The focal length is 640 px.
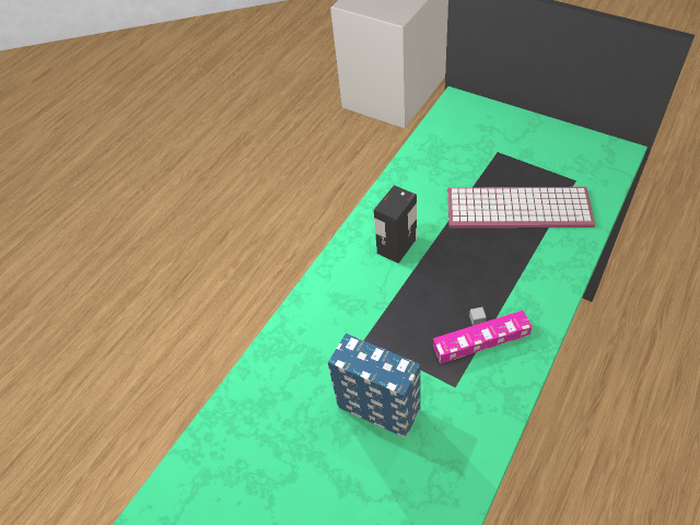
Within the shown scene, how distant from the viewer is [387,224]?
1.444 metres

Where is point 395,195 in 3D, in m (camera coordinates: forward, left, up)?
(1.455, -0.103, 0.153)

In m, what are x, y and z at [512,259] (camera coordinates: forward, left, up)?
(1.514, -0.388, 0.006)

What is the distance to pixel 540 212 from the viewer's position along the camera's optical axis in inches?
61.96

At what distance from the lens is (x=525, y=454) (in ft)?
6.500

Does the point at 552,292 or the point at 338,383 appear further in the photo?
the point at 552,292

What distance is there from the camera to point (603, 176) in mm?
1654

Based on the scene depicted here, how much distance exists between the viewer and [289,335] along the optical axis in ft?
4.724

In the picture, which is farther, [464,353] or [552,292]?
[552,292]

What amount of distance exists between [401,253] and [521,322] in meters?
0.329

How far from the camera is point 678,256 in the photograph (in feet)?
7.834

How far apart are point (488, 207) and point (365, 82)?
57.44 inches

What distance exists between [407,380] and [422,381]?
215 millimetres

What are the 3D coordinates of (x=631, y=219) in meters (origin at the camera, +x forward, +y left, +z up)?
(2.518, -1.133, 0.174)

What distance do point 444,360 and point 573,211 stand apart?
0.533 metres

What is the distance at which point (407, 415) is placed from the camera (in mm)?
1204

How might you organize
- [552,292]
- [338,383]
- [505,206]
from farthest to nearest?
[505,206] → [552,292] → [338,383]

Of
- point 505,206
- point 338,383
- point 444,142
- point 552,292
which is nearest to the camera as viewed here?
point 338,383

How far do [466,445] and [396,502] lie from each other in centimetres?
17.5

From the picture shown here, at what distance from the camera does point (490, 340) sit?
1.349 metres

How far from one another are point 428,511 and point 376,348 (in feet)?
1.038

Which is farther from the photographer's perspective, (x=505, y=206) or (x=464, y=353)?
(x=505, y=206)

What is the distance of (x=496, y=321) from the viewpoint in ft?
4.505
